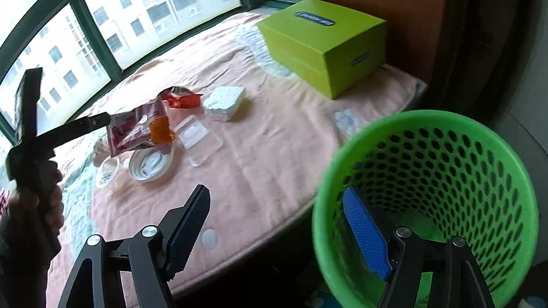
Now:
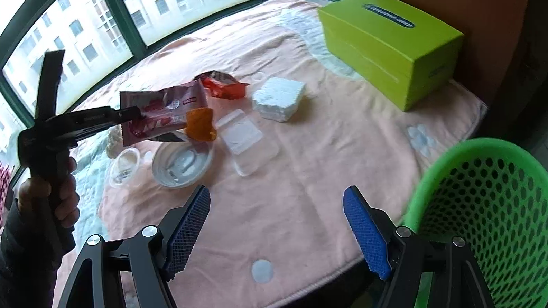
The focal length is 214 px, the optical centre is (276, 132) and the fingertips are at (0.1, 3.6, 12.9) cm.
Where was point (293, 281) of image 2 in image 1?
[232, 244]
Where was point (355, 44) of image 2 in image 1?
[285, 48]
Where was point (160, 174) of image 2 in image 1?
[135, 173]
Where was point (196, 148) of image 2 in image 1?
[162, 150]
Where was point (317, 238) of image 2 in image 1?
[249, 207]
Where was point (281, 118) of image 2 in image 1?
[225, 118]
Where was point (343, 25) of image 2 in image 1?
[274, 34]
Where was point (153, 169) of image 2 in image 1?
[130, 171]
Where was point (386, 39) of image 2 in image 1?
[303, 39]
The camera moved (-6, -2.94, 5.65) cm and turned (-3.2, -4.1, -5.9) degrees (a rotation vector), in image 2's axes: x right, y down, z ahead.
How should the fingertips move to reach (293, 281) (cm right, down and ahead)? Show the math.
Same point in image 1: (232, 244)
Lens distortion: too large to triangulate
Depth ≈ 16.0 cm
Right of the camera ≈ 1.5 cm
Down from the camera ≈ 13.6 cm
From the fingertips = (right, down, depth) − fingertips = (1.5, 13.6, 16.0) − (0.1, 3.6, 12.9) = (1.4, 10.0, 3.1) cm
Between the fingers? no
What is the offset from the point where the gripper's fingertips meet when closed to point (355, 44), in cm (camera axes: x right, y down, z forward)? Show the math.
Same point in image 1: (285, 48)
Lens distortion: too large to triangulate
Depth ≈ 28.1 cm
Right of the camera ≈ 11.6 cm
Down from the camera ≈ -13.1 cm
From the fingertips = (right, down, depth) − fingertips = (11.6, -13.1, 28.1) − (0.1, 3.6, 12.9) = (11.5, -16.7, 15.2) cm
Between the fingers? no
